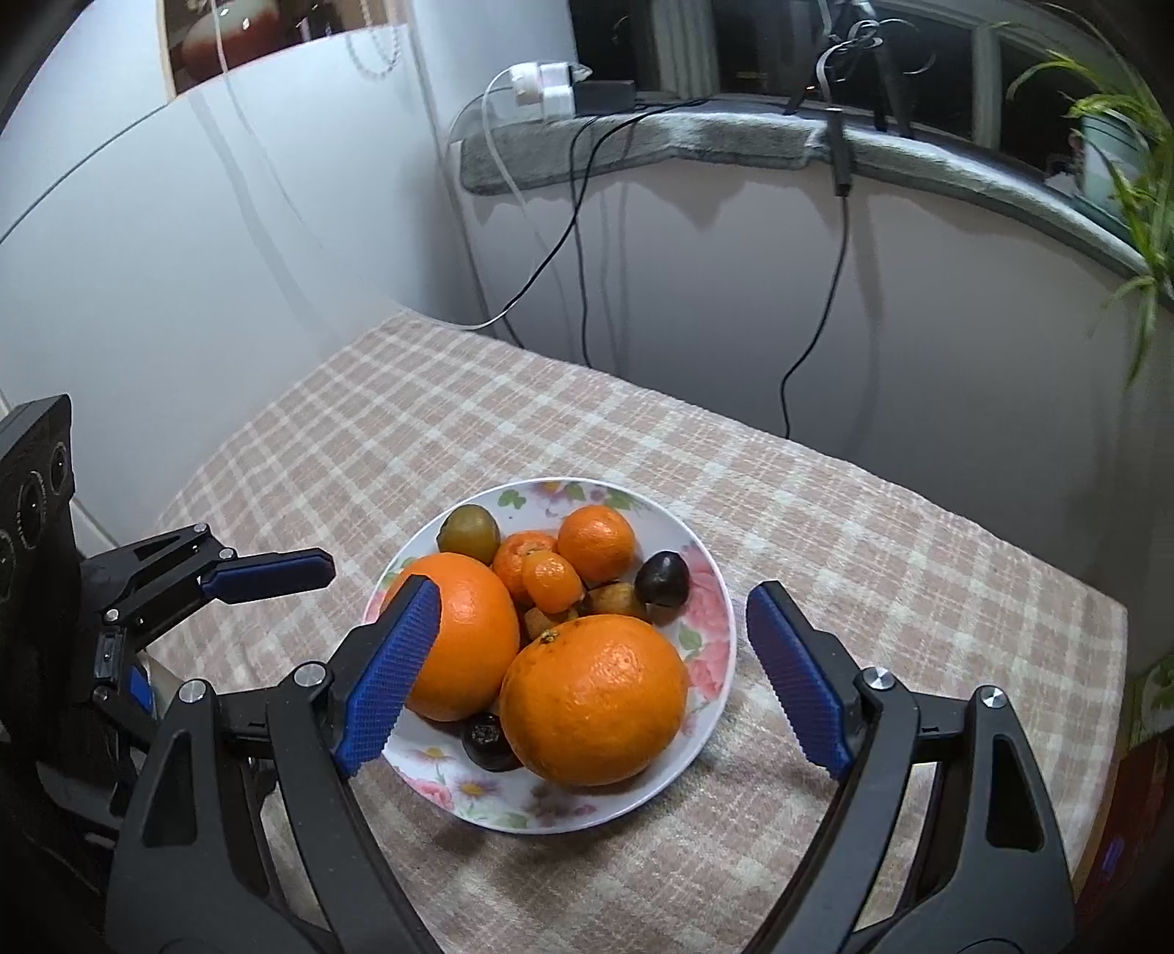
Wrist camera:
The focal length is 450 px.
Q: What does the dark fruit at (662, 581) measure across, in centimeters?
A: approx. 2.4 cm
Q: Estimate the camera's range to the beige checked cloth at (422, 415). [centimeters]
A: approx. 36.2 cm
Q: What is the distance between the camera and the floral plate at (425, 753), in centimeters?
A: approx. 16.0 cm
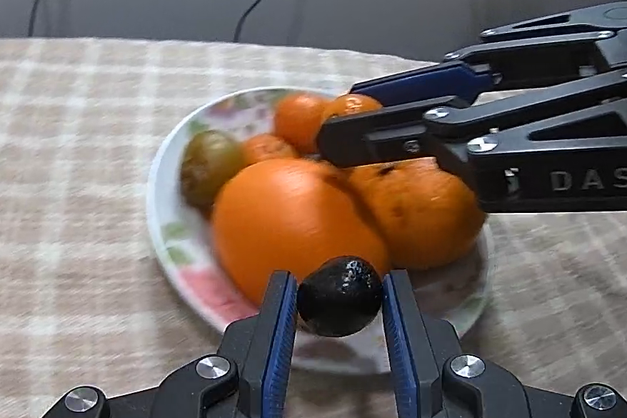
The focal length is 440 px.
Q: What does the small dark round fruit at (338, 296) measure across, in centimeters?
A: approx. 2.5 cm
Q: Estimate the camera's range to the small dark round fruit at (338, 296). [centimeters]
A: approx. 11.3 cm
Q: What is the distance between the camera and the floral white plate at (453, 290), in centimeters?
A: approx. 21.0 cm
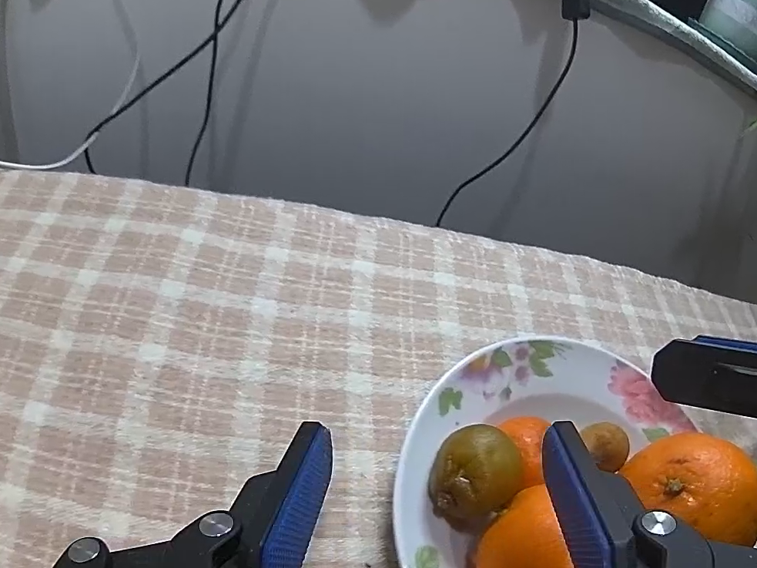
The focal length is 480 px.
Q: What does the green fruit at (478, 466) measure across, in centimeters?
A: approx. 3.2 cm
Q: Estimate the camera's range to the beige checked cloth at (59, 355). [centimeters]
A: approx. 16.1 cm
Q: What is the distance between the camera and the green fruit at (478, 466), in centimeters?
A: approx. 15.3 cm
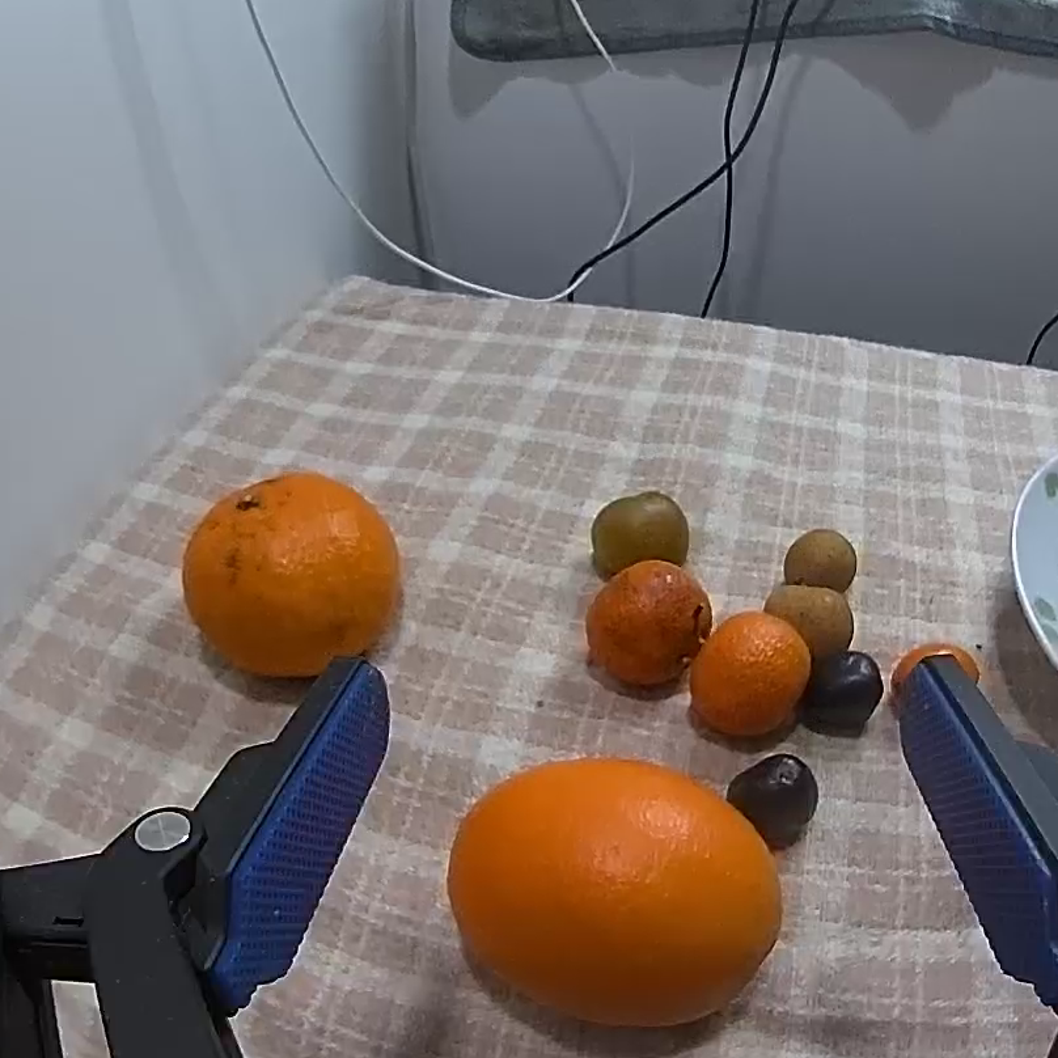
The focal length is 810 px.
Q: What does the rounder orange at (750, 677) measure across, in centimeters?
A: approx. 3.2 cm
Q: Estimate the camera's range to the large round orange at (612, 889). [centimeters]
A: approx. 14.1 cm
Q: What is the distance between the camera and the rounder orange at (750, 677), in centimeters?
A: approx. 21.9 cm
